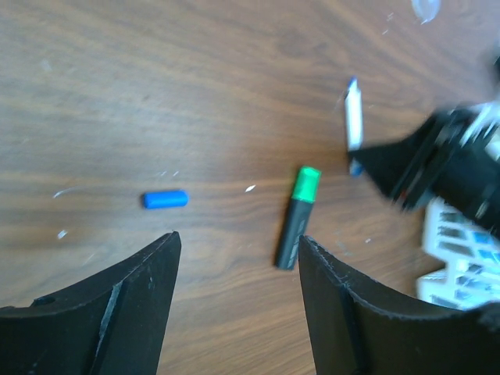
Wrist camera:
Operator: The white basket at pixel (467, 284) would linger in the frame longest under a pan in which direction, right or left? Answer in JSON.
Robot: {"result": "right"}
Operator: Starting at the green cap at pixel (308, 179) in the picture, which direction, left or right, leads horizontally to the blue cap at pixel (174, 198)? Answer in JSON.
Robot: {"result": "left"}
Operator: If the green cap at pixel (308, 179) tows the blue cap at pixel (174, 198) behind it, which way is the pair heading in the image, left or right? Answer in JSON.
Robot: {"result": "right"}
